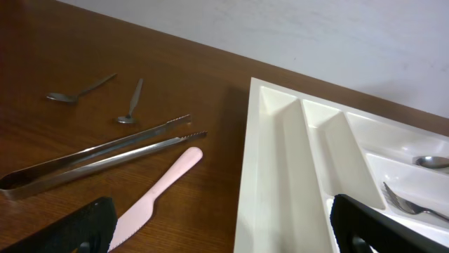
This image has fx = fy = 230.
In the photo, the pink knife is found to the left of the gripper.
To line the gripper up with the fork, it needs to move twenty-seven centimetres right.
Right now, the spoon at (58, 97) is thirty-three centimetres from the gripper tips.
